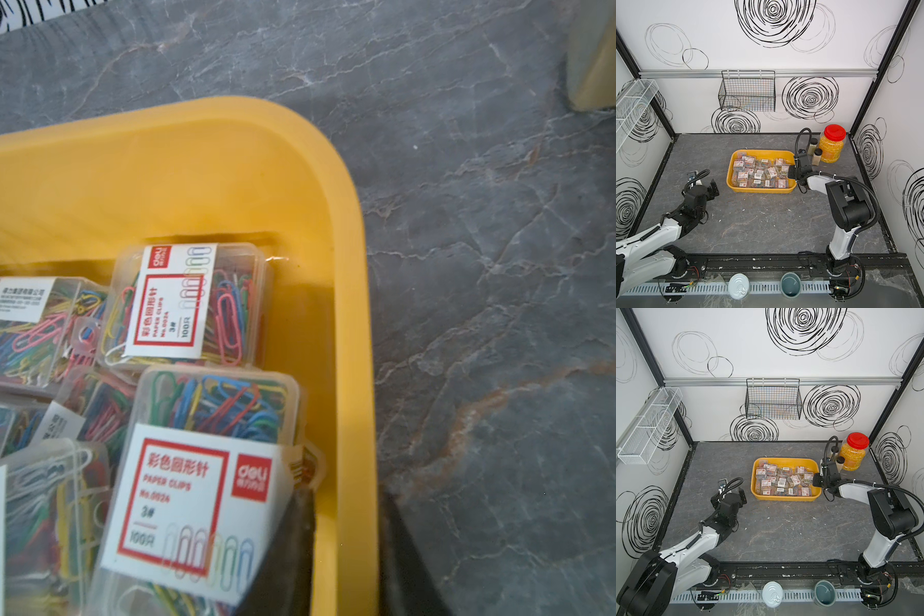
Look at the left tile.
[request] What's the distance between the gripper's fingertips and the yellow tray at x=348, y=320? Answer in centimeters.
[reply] approx. 5 centimeters
